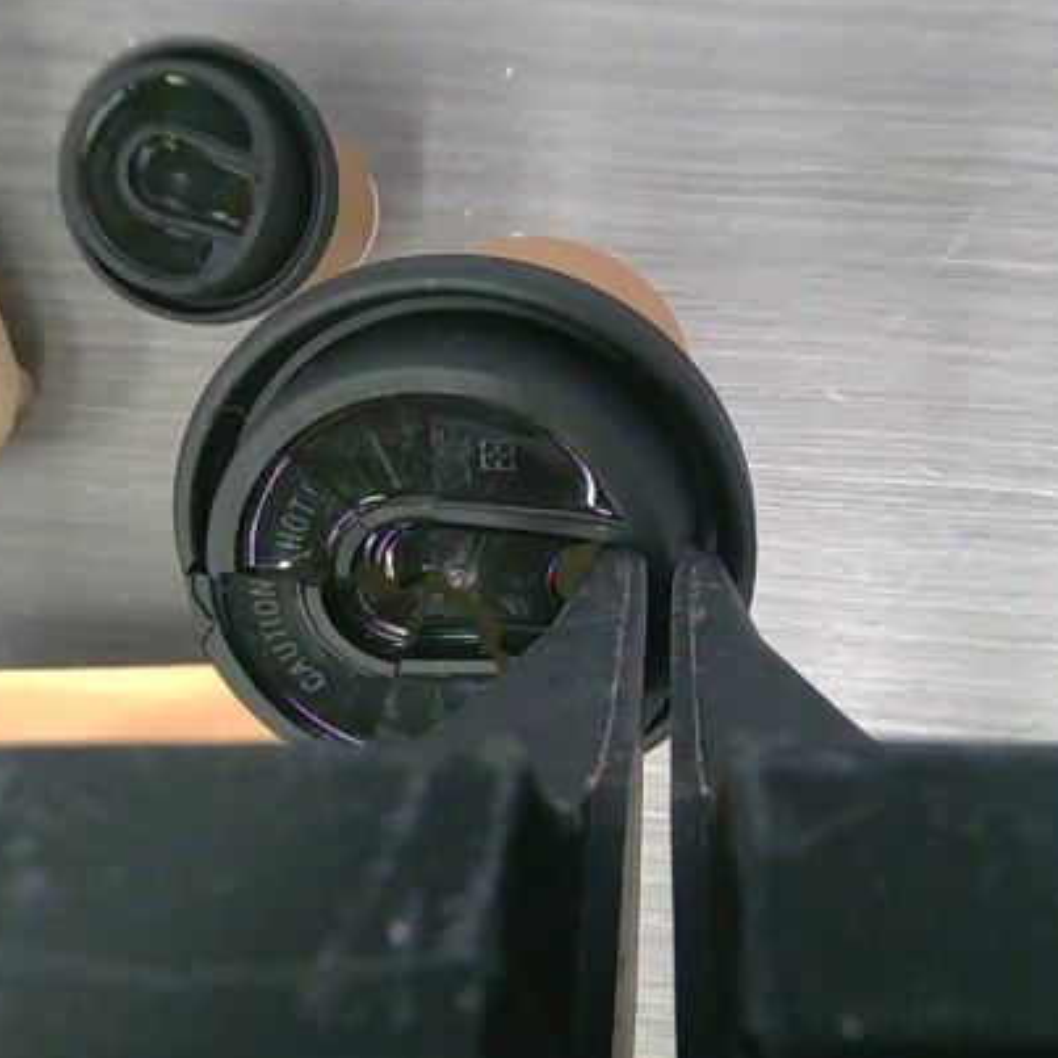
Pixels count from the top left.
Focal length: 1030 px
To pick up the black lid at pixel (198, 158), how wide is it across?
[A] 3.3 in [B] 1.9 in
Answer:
[A] 3.3 in
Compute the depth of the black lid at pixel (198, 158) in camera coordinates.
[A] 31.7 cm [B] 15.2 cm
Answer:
[A] 31.7 cm
